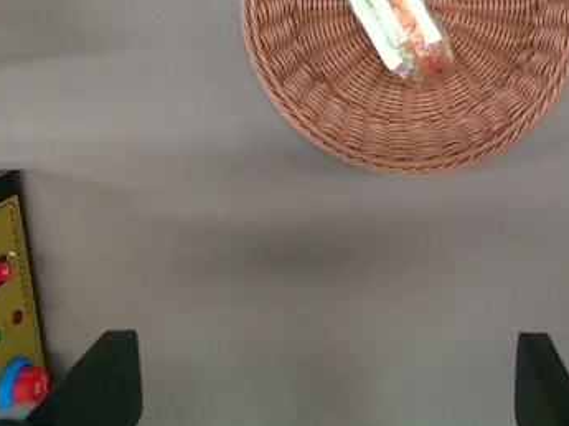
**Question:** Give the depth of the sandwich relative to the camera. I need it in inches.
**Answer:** Its depth is about 19.3 inches.

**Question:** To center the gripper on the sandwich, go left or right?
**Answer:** From what I can see, right.

